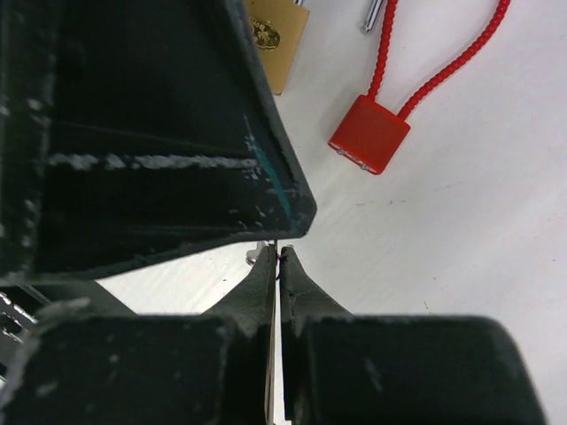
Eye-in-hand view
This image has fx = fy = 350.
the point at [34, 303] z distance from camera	220mm
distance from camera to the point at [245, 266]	215mm
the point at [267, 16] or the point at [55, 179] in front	the point at [55, 179]
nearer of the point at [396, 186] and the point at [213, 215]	the point at [213, 215]
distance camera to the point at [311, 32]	190mm
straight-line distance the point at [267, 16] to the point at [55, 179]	152mm
